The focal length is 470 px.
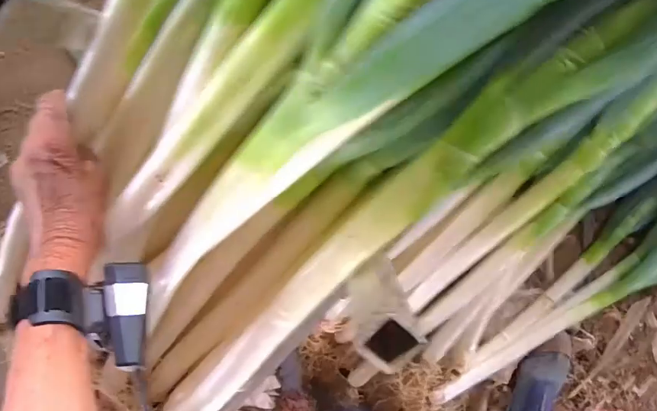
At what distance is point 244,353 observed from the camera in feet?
1.081

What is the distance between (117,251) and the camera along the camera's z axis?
0.335 metres

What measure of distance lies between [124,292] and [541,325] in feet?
1.989

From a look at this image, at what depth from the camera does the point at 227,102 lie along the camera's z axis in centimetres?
25.4

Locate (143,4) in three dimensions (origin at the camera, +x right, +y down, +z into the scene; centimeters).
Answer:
(-12.9, -14.4, 28.9)

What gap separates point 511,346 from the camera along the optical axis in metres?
0.652

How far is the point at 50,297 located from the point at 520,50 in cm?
31.0

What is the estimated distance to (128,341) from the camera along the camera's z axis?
0.272m

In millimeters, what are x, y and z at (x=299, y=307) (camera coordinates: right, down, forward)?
(-20, 68, 311)

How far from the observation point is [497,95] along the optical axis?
0.811 feet

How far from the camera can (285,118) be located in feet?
0.796

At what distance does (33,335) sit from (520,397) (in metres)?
0.701

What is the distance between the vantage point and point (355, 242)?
295 mm

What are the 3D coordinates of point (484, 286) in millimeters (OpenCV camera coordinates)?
(190, 96, 543)

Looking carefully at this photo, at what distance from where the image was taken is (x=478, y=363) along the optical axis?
2.086ft
